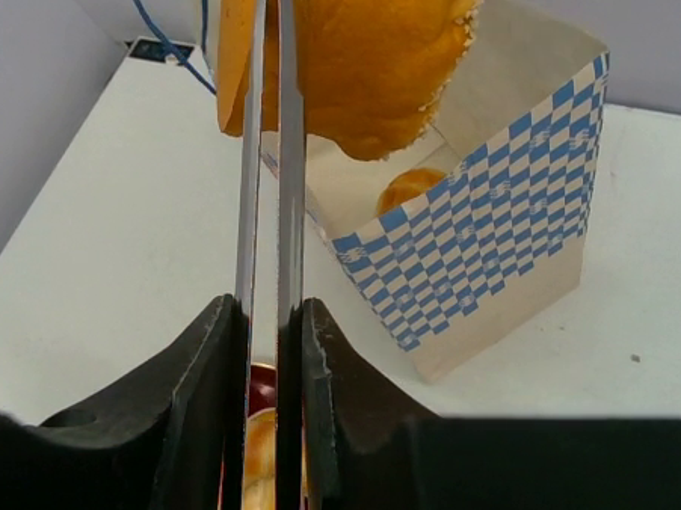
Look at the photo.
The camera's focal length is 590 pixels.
<question>From where the camera stands, is pixel (467, 97) or pixel (465, 166) closer?</question>
<answer>pixel (465, 166)</answer>
<question>What's the distance to pixel (30, 150) from the camera position? I need it in cm. Roughly is fine.</question>
<answer>78</answer>
<question>Find how much deeper pixel (52, 237) is than pixel (206, 272) in this image. I need it in cm. Roughly is fine.</question>
<answer>9</answer>
<question>Nearer to camera: pixel (573, 210), or pixel (429, 202)?</question>
<answer>pixel (429, 202)</answer>
<question>what's the real distance pixel (573, 210) to pixel (52, 237)
I need it in cm. Roughly is fine.</question>
<answer>61</answer>
<question>Determine the distance from pixel (467, 97) to pixel (30, 150). I need it in cm. Roughly is fine.</question>
<answer>62</answer>
